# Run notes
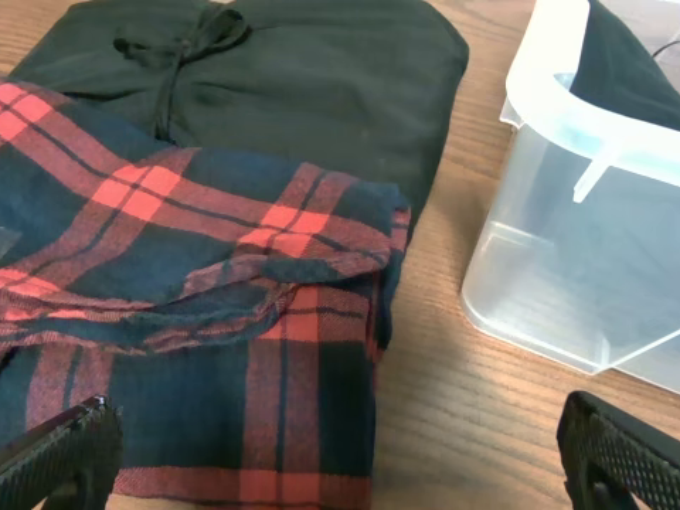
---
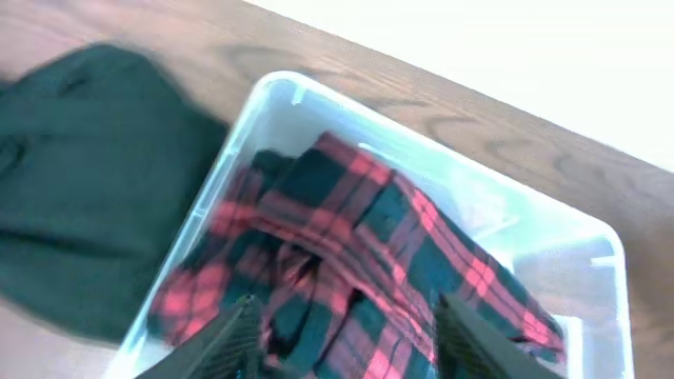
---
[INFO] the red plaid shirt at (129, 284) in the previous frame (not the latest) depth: 192 millimetres
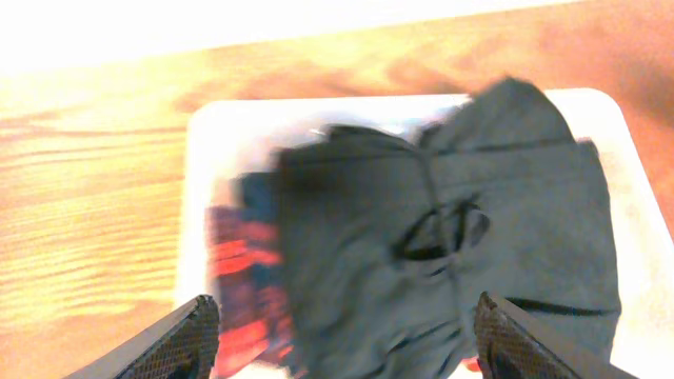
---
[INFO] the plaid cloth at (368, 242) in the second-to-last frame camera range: 239 millimetres
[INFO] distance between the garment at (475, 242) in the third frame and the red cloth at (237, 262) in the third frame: 188 millimetres
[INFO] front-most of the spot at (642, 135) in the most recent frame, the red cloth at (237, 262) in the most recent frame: the red cloth at (237, 262) in the most recent frame
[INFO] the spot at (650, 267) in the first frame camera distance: 154 millimetres
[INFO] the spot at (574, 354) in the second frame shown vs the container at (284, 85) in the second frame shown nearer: the container at (284, 85) in the second frame shown
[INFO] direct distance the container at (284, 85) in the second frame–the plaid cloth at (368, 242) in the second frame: 142 millimetres
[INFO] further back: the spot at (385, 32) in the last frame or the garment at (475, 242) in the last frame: the spot at (385, 32) in the last frame
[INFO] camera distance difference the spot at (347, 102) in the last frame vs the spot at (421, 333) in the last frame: 87 millimetres
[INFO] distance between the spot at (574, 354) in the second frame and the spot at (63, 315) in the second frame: 443 millimetres
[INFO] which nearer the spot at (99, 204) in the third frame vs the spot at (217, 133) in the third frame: the spot at (217, 133) in the third frame
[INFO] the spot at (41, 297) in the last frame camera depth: 368 millimetres
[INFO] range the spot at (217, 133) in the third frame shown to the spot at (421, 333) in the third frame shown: 233 millimetres
